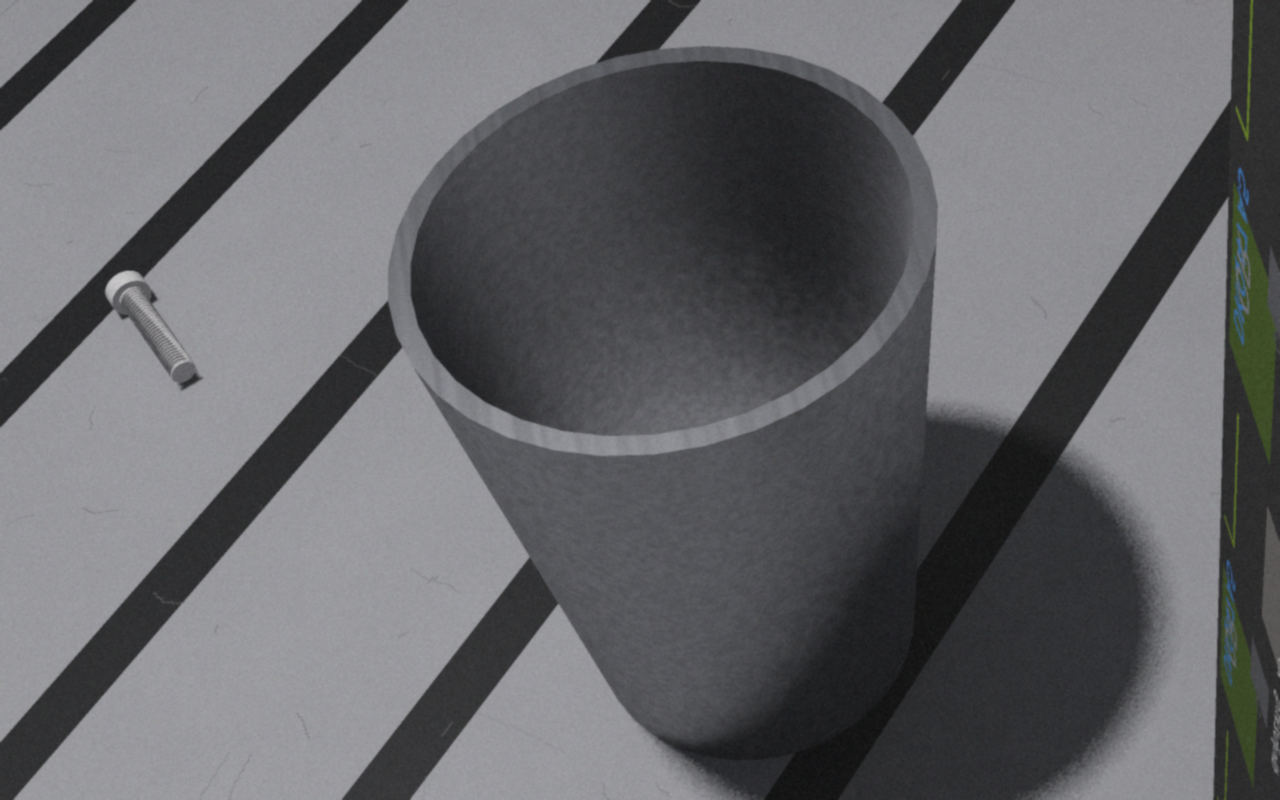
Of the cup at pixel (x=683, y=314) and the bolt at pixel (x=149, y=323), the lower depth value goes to the cup.
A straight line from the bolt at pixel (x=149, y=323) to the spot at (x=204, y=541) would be 5.0 cm long.
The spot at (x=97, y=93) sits 47.3 cm from the camera.
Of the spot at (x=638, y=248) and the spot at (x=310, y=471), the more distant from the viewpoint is the spot at (x=310, y=471).
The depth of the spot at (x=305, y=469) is 39.6 cm.
